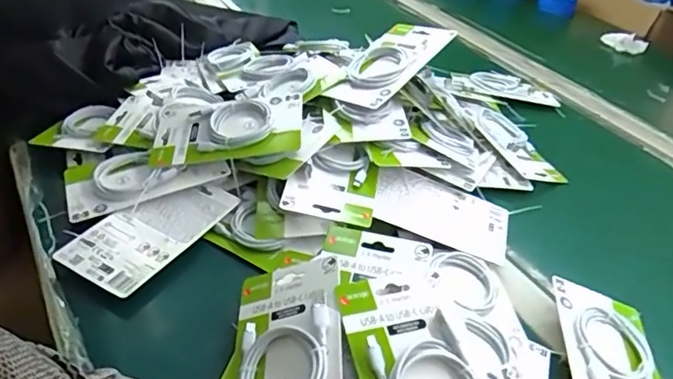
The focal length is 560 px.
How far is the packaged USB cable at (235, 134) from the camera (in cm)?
67.3
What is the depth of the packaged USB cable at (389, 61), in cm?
71.8
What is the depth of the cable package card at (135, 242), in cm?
60.0
